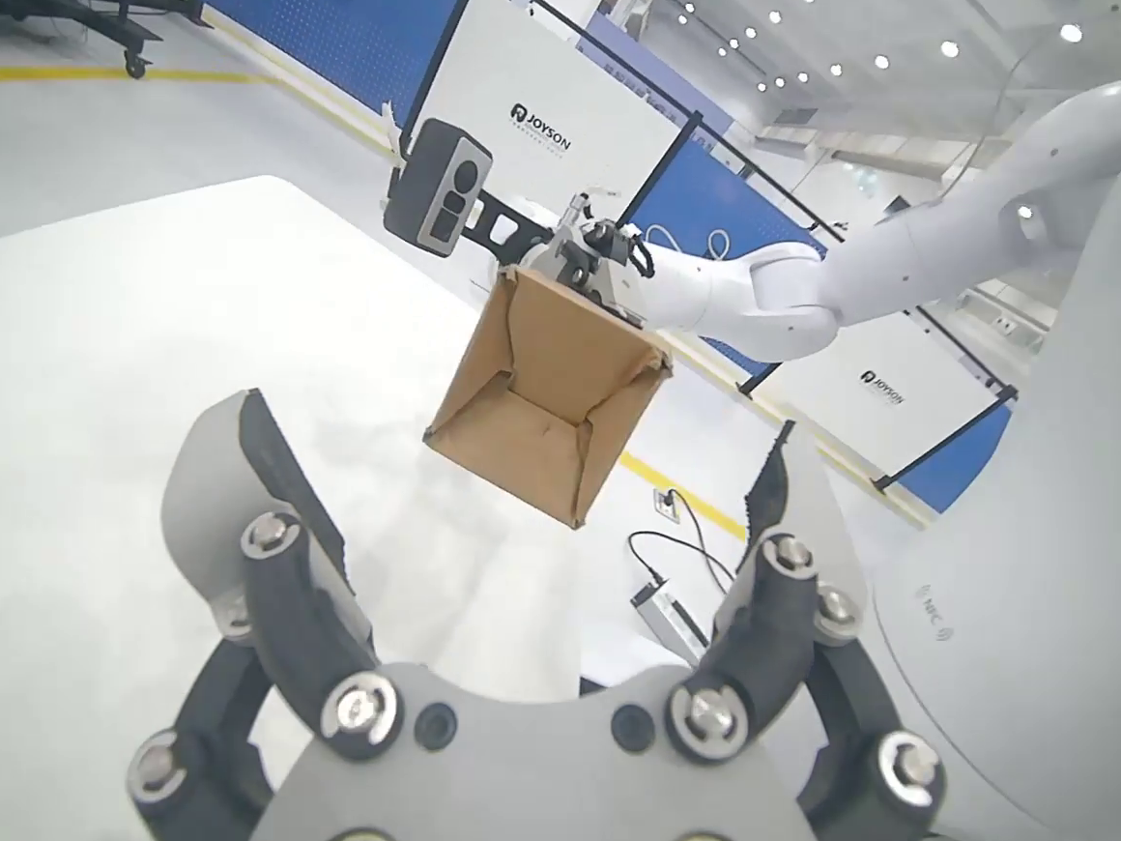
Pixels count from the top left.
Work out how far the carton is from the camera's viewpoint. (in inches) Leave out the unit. 8.3
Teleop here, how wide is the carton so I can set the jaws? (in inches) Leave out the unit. 3.0
